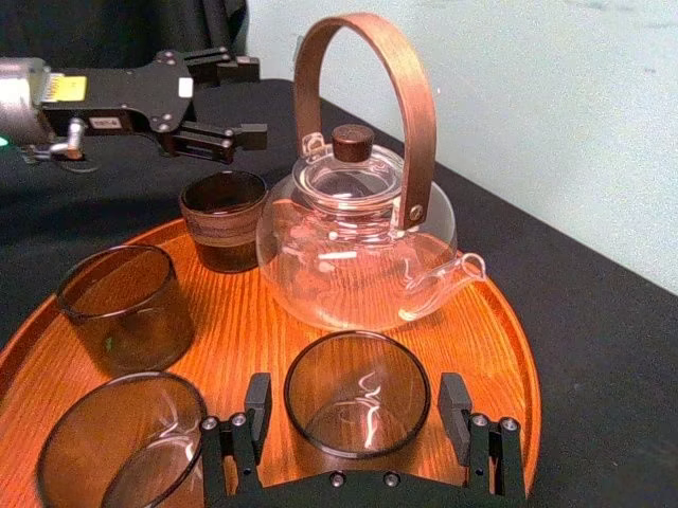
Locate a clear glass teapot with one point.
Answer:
(355, 234)

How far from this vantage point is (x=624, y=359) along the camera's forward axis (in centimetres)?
26.7

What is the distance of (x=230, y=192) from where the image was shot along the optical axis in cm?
35.5

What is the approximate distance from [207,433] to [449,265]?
141 mm

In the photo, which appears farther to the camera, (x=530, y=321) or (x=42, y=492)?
(x=530, y=321)

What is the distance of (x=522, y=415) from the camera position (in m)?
0.23

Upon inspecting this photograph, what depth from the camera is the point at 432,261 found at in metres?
0.25

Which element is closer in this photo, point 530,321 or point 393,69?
point 393,69

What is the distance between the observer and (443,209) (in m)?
0.28

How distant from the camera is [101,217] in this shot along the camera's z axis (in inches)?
16.39

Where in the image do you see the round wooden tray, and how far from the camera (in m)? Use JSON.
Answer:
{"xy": [498, 319], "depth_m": 0.288}

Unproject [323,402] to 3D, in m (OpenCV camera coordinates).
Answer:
(-0.009, 0.069, 0.203)

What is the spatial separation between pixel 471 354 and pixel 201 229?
0.21m

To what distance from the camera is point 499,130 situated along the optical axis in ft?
1.36

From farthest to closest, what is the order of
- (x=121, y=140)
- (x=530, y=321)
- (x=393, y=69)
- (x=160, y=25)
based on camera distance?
1. (x=160, y=25)
2. (x=121, y=140)
3. (x=530, y=321)
4. (x=393, y=69)

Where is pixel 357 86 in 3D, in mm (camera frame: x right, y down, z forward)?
(23, -254, 604)

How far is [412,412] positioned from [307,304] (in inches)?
4.20

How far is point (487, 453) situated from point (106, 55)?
94.0cm

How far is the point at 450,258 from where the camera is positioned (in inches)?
10.50
